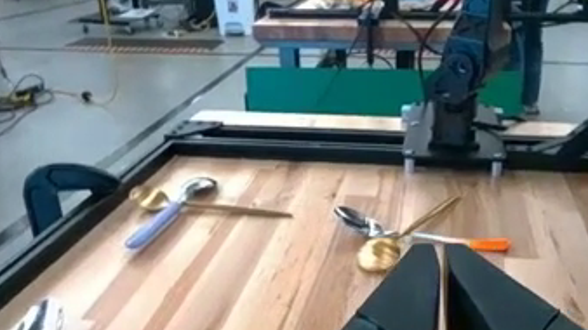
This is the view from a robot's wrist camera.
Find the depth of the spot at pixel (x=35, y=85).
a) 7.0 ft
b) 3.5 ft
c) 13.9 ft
c
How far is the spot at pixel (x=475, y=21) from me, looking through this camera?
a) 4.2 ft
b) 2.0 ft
b
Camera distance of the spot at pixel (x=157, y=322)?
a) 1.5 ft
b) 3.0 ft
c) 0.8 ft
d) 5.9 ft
a
